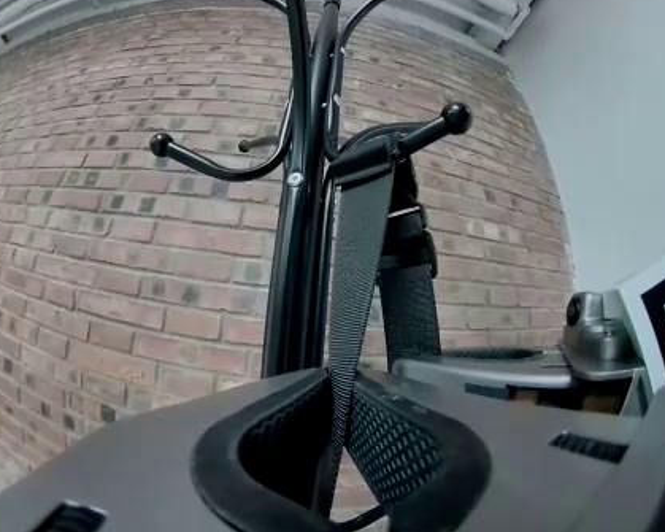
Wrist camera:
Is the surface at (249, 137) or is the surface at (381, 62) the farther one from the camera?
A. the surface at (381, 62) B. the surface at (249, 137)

A. the surface at (381, 62)

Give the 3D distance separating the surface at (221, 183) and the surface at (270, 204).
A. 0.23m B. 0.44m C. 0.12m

C. 0.12m

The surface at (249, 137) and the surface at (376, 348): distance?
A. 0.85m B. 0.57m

B. 0.57m

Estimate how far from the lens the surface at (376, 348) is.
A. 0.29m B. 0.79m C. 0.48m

C. 0.48m

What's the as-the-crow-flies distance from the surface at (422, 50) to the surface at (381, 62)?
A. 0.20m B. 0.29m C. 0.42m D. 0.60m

B. 0.29m

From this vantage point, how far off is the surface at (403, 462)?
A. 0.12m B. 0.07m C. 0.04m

B. 0.07m

